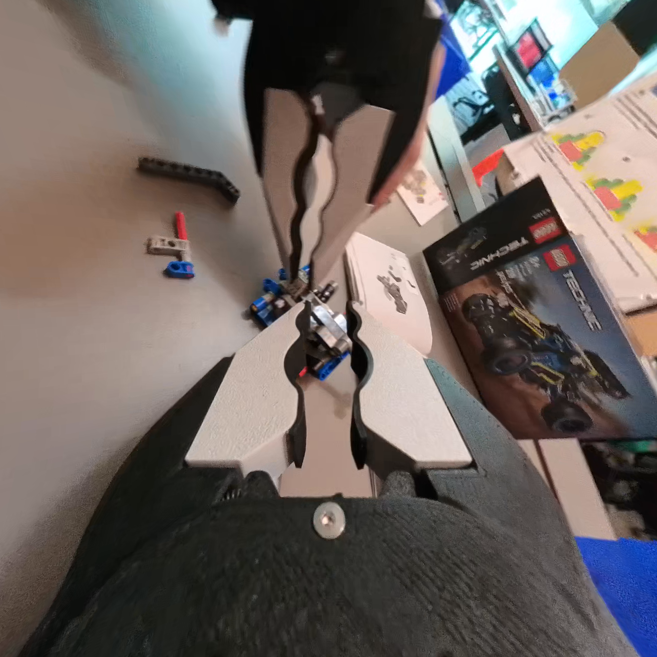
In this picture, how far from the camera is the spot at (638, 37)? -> Maybe 121.6 cm.
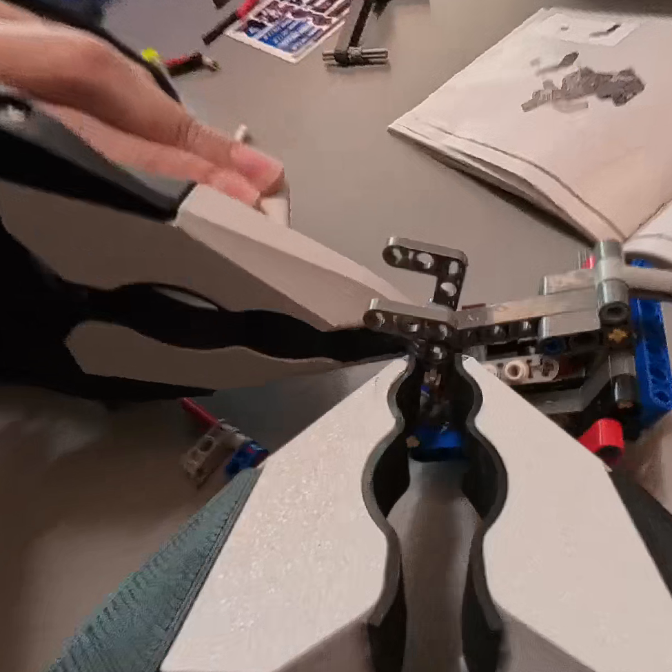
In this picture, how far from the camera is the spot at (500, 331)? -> Maybe 14.1 cm.
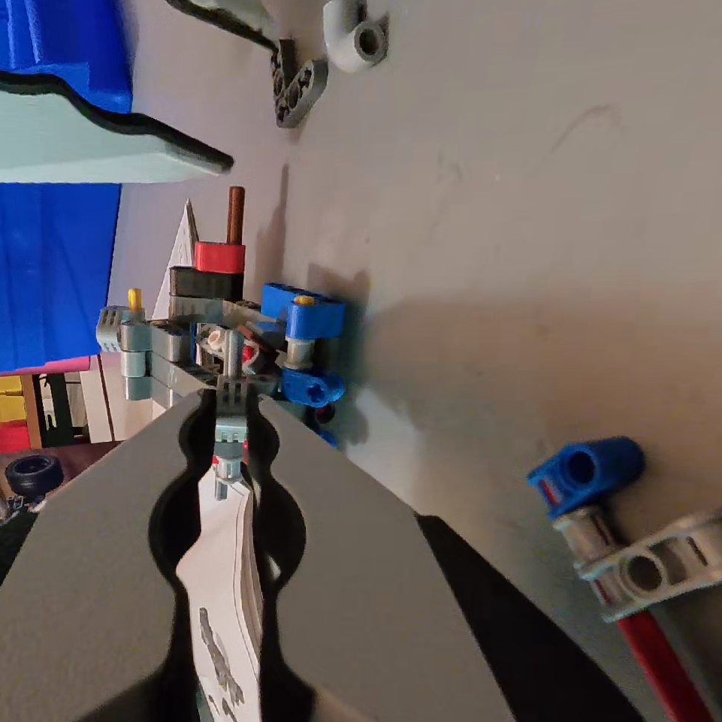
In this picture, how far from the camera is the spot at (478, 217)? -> Maybe 12.4 cm.
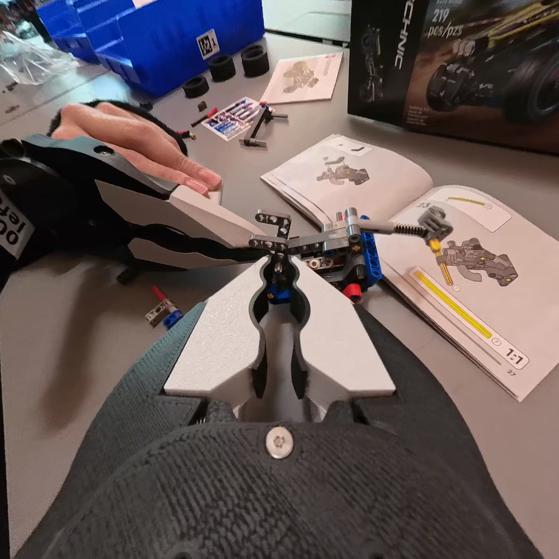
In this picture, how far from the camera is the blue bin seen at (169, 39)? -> Maybe 38.3 cm.
